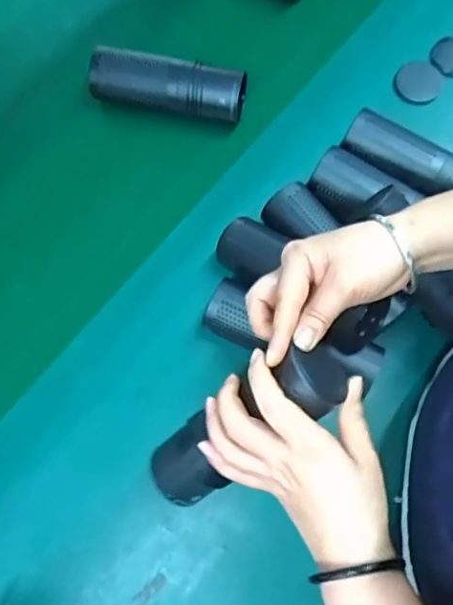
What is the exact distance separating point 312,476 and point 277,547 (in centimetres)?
19.3

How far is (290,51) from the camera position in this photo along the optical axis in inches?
29.05

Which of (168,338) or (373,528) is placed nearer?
(373,528)

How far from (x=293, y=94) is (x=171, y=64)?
22.1cm

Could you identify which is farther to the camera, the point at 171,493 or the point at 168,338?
the point at 168,338

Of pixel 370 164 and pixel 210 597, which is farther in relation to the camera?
pixel 370 164

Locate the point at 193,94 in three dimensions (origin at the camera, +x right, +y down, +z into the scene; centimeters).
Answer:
(-3.4, -21.8, 58.7)

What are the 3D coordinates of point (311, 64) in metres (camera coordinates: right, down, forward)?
(0.112, -0.315, 0.738)

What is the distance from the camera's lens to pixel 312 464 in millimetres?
346

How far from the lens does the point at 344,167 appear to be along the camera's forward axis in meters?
0.540

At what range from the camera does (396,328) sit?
52.1 cm

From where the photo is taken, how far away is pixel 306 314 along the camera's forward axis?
1.231 ft

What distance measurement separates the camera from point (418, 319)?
51.9cm

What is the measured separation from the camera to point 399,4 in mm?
671

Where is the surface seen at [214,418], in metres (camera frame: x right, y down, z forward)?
(-0.008, 0.080, 0.382)

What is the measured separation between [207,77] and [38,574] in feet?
1.686

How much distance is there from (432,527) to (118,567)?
0.285 metres

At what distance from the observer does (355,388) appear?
38.1 centimetres

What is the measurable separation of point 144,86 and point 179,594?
0.502 m

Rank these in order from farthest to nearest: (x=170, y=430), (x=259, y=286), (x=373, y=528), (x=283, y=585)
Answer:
(x=170, y=430) > (x=283, y=585) > (x=259, y=286) > (x=373, y=528)

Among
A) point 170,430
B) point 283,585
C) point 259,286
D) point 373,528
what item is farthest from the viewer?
point 170,430

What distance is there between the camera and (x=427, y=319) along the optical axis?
1.697 ft

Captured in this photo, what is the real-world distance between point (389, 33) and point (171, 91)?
0.949 feet
